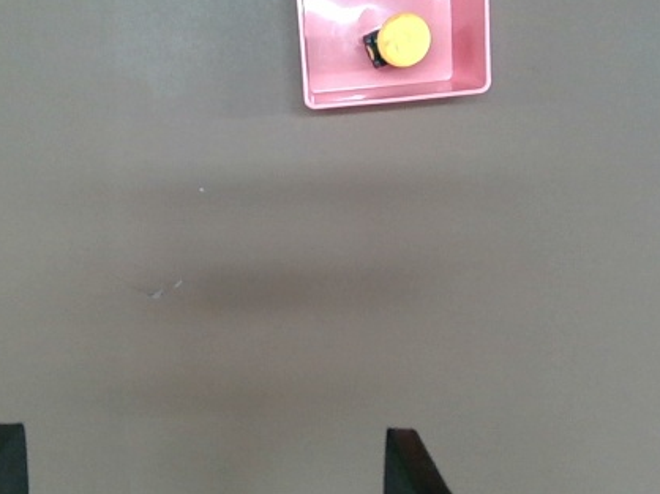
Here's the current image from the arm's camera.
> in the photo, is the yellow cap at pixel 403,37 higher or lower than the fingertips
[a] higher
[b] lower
a
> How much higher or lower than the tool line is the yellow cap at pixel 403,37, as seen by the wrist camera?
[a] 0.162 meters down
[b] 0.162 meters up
b
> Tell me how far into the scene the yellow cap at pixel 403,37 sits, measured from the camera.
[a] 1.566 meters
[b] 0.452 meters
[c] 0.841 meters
b
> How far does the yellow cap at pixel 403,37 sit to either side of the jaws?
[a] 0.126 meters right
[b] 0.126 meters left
a
